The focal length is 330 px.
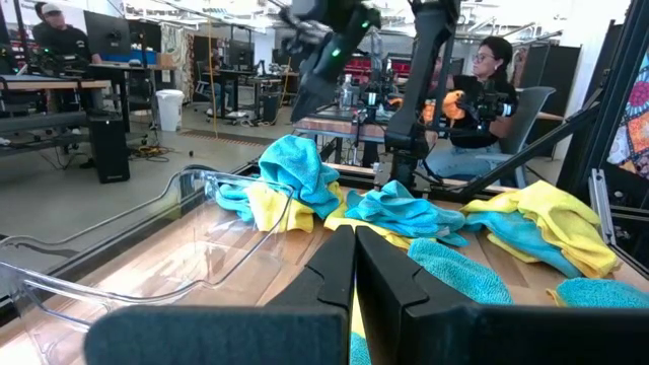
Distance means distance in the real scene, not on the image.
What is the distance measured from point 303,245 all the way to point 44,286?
12.61 inches

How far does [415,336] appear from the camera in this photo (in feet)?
0.17

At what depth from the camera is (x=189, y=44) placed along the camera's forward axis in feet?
15.96

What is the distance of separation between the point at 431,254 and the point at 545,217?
0.25m

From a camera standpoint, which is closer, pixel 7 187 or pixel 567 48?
pixel 7 187

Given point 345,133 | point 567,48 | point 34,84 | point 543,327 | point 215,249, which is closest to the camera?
point 543,327

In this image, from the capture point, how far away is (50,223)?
2248mm

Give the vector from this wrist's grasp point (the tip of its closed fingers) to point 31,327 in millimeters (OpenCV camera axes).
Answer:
(-238, 91, 142)

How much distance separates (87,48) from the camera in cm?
327.2

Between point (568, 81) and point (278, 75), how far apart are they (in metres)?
3.86

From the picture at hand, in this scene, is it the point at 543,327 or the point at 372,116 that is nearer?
the point at 543,327

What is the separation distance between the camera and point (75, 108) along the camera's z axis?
10.840 feet

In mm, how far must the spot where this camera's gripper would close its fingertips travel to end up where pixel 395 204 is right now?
431

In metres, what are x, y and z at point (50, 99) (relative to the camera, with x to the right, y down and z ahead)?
(-2.651, -0.823, 3.108)

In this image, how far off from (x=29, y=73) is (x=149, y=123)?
2026 millimetres

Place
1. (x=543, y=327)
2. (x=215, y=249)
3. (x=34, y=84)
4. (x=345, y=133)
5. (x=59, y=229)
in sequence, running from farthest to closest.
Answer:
1. (x=34, y=84)
2. (x=59, y=229)
3. (x=345, y=133)
4. (x=215, y=249)
5. (x=543, y=327)

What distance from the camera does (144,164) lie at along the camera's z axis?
3.63 m

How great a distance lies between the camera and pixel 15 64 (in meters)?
2.97

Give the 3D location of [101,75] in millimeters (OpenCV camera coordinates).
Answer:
(-2426, -1189, 3501)

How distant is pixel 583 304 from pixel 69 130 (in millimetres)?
4237

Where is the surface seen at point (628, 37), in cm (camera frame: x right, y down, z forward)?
(49.5, -24.5, 53.6)

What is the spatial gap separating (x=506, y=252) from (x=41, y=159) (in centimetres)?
453.3

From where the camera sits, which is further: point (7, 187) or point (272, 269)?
point (7, 187)

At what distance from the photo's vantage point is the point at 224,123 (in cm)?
551.3

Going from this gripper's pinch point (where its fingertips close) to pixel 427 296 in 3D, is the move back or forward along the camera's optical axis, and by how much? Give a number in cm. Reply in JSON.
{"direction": "back", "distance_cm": 4.8}

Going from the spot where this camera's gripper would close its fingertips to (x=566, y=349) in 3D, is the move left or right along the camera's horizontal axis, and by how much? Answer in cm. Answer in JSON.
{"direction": "right", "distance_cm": 1.7}

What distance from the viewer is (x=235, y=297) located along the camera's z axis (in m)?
0.37
